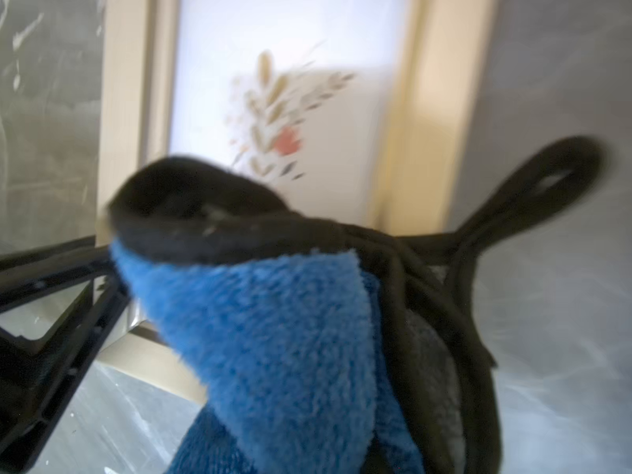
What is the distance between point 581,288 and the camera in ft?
0.31

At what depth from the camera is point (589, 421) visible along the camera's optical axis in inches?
3.90

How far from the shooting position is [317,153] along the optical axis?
0.12 m

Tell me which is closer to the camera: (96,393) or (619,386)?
(619,386)

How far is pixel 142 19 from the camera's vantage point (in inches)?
4.64

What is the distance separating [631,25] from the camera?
8.5cm

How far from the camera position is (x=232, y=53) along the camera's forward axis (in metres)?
0.12

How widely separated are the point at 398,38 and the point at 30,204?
22.6 cm

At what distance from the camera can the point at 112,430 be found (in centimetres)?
16.8

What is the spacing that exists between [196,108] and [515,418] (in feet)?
0.61

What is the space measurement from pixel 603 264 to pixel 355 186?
92 mm

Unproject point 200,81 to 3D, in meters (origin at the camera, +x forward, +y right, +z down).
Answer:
(0.124, -0.054, -0.068)

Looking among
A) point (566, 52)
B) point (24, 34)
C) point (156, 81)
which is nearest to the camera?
point (566, 52)

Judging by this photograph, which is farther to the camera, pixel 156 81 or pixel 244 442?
pixel 156 81

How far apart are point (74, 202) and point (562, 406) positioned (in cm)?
25.5

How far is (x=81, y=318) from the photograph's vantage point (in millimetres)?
112

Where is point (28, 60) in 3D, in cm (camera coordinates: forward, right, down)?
(15.4, -16.6, -9.5)

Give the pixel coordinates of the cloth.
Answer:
(285, 348)
